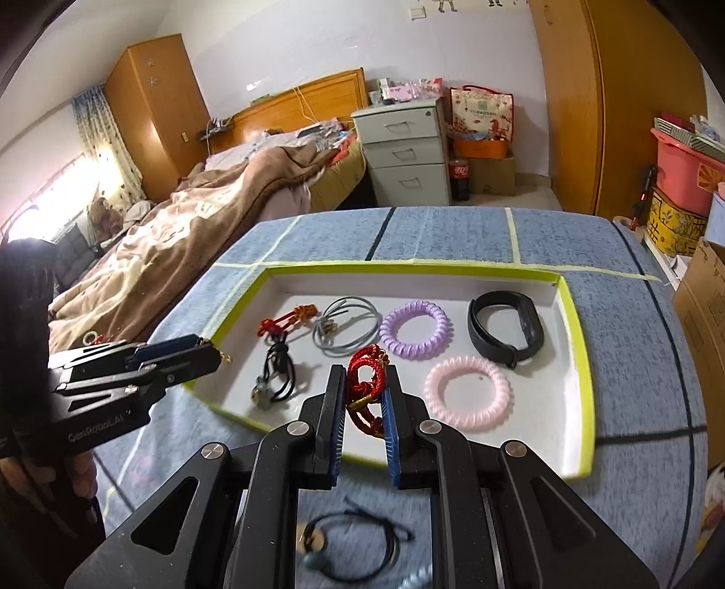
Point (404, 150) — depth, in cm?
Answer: 114.7 centimetres
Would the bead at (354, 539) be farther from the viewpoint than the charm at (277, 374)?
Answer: no
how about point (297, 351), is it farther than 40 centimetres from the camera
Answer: no
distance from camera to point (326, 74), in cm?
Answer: 132.3 centimetres
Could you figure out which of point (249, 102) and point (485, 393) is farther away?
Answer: point (249, 102)
